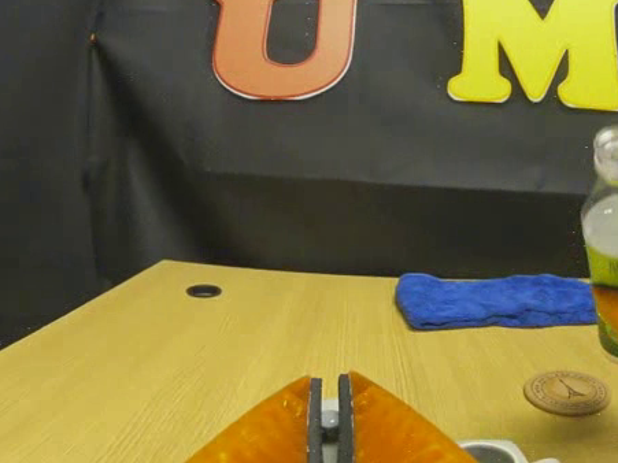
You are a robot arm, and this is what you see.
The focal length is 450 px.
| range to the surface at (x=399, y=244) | 74.0 cm. |
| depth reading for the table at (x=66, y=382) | 33.3 cm. |
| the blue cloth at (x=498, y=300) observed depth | 56.0 cm. |
